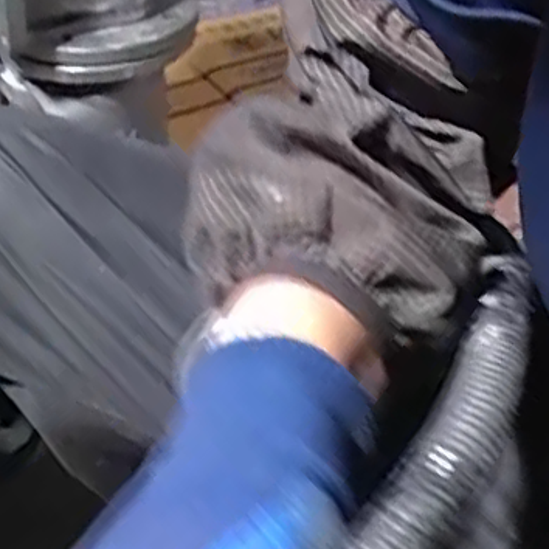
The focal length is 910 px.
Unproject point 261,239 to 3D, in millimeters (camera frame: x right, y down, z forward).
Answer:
(-4, -12, 301)

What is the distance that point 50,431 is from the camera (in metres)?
0.463

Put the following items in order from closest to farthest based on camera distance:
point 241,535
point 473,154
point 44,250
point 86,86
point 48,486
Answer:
point 241,535, point 473,154, point 44,250, point 48,486, point 86,86

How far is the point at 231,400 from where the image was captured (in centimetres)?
24.7

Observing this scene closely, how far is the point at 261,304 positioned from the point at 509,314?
0.286ft

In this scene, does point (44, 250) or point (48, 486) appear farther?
point (48, 486)

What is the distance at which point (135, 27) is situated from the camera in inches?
30.36

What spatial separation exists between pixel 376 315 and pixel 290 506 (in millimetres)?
95

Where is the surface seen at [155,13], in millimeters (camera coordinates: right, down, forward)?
(-105, -232, 794)

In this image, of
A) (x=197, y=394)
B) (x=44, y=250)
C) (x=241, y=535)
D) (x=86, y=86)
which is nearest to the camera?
(x=241, y=535)

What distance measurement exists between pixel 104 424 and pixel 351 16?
0.741ft

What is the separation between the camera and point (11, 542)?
0.684 meters

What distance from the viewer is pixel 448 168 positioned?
33.6cm

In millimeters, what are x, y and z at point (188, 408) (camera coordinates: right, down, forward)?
(-24, 37, 252)

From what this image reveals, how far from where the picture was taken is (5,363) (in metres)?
0.432

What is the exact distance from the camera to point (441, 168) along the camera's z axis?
33.0 centimetres

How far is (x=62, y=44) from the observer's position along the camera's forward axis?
74.3 cm

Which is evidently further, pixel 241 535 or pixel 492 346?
pixel 492 346

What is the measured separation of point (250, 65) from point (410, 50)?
0.888 metres

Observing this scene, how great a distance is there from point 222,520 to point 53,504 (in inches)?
20.86

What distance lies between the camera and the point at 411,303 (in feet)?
0.979

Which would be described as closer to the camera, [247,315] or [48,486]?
[247,315]

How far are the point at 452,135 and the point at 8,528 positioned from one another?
49.4 centimetres
